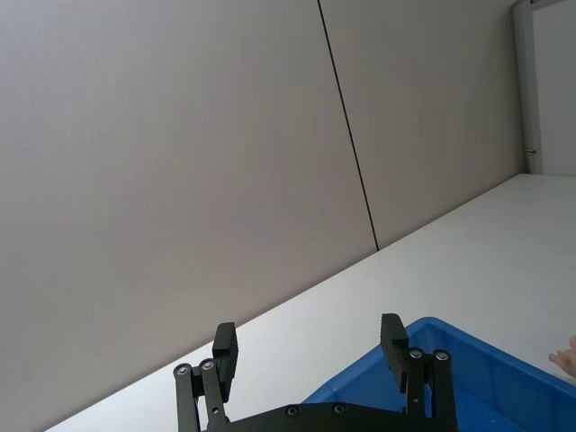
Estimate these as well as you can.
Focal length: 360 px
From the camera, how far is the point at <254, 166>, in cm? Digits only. 52.0
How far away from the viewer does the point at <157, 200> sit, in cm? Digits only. 46.2
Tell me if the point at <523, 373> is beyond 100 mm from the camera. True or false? True.
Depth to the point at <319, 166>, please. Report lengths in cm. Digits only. 56.9
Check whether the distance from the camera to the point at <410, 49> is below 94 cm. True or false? True.
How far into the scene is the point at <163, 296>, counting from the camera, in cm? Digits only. 48.3
